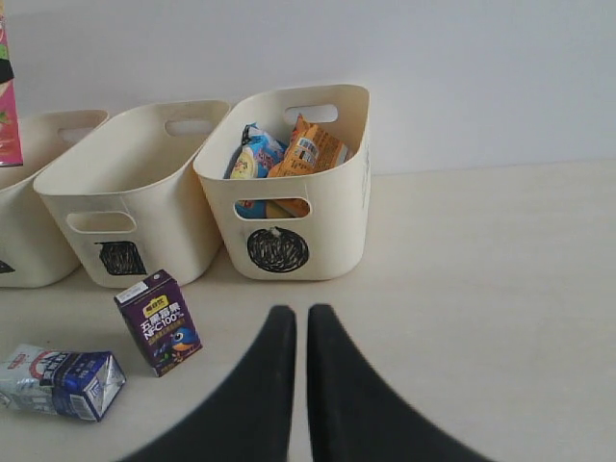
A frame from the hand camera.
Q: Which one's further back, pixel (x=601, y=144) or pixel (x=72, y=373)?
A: Pixel (x=601, y=144).
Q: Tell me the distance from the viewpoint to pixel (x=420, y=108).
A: 63.4 centimeters.
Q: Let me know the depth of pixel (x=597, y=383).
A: 37.5 centimeters.
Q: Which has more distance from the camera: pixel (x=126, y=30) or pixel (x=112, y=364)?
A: Pixel (x=126, y=30).
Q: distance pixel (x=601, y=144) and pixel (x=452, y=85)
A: 21.2 centimeters.
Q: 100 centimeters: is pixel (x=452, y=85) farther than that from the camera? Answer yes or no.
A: No.
